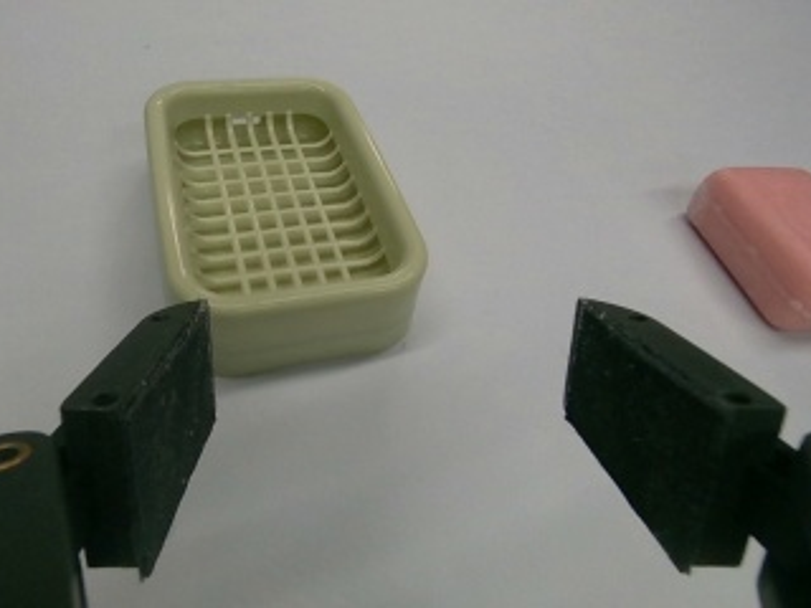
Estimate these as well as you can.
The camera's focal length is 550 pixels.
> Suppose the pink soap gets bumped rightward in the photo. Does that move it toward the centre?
no
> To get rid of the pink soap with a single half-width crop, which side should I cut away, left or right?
right
